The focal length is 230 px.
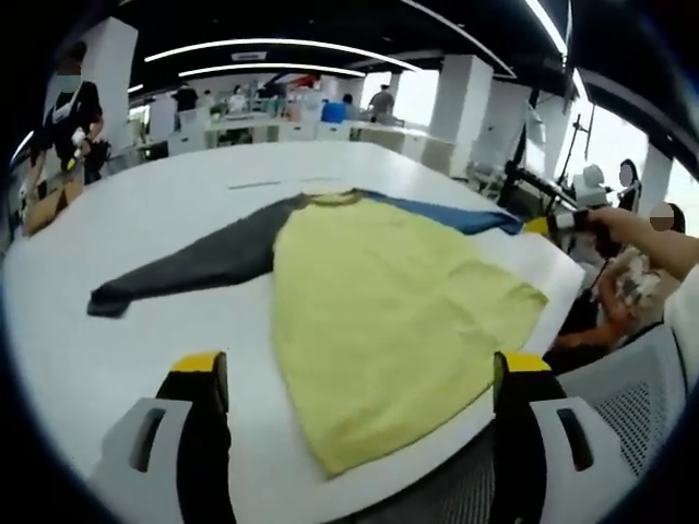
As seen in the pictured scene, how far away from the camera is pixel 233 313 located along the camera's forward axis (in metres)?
0.208

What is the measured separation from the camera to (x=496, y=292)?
0.287m

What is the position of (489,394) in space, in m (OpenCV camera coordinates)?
(0.123, 0.129, 0.165)

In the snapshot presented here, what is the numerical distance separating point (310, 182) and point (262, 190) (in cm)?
11.9

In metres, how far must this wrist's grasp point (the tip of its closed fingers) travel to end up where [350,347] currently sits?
0.083

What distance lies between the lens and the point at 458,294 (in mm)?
276

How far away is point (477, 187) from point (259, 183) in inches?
132.67

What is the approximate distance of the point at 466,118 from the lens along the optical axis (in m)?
3.143

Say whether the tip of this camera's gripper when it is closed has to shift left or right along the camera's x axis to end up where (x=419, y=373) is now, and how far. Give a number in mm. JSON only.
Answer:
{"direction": "right", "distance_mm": 57}

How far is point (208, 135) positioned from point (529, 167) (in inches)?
100.48

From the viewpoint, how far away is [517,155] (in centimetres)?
67.9

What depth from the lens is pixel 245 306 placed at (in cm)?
21.8

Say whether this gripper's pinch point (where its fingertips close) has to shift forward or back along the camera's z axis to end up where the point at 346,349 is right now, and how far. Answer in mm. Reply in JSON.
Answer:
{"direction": "forward", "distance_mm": 74}

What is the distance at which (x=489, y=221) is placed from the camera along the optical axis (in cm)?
47.9

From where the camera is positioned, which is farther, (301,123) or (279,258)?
(301,123)

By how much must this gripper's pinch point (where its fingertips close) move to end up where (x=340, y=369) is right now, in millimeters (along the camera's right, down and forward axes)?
(-14, 44, 57)

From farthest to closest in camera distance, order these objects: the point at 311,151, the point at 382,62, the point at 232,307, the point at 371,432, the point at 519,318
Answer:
1. the point at 382,62
2. the point at 311,151
3. the point at 519,318
4. the point at 232,307
5. the point at 371,432

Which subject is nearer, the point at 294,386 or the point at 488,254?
the point at 294,386

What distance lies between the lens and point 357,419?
146 mm

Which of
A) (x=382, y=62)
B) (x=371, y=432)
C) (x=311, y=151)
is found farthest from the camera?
(x=382, y=62)

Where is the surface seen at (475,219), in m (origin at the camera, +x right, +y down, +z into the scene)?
(0.262, -0.086, 0.471)

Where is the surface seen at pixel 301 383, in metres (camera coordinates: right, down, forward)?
(-0.047, 0.103, 0.165)

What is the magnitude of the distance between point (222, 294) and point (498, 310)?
13.26 inches

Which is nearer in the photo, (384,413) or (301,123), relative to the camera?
(384,413)

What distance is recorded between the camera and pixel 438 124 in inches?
140.06

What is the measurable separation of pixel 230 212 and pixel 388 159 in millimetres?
664

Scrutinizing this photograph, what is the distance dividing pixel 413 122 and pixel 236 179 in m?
5.114
